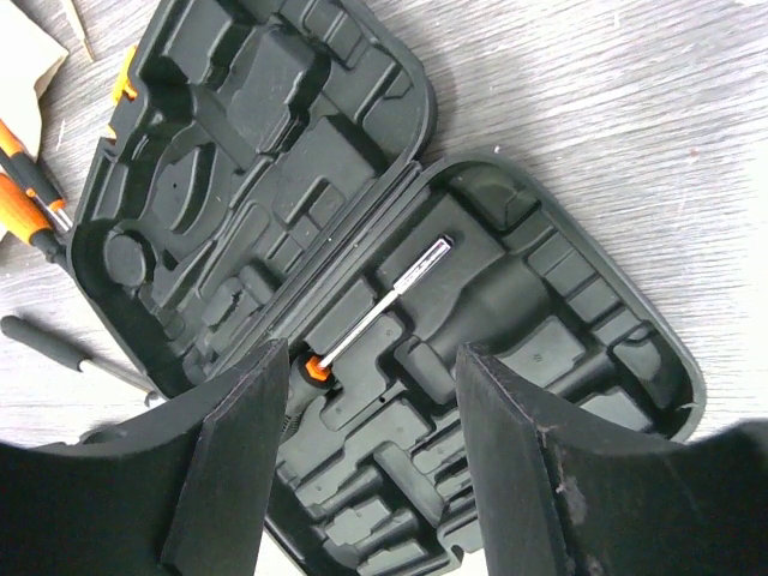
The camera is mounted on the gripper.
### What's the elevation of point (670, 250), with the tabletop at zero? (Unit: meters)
0.000

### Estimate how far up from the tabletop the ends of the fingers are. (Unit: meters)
0.094

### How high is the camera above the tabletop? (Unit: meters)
0.218

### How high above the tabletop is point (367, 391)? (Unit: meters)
0.024

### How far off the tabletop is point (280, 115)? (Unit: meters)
0.027

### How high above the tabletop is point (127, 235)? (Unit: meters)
0.016

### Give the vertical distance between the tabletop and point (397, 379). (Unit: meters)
0.019

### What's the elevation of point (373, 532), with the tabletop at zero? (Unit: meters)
0.021

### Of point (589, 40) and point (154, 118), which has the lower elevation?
point (589, 40)

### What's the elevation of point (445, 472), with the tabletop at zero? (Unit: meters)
0.021

